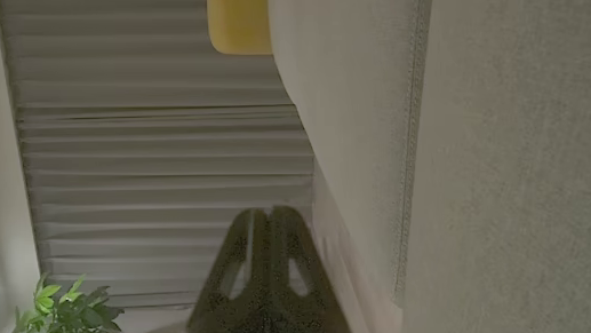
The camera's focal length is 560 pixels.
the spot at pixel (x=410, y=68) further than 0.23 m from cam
Yes
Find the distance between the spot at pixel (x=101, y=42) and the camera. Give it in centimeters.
356 cm
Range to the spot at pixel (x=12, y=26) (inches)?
138 in
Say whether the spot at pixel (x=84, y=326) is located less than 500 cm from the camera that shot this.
Yes
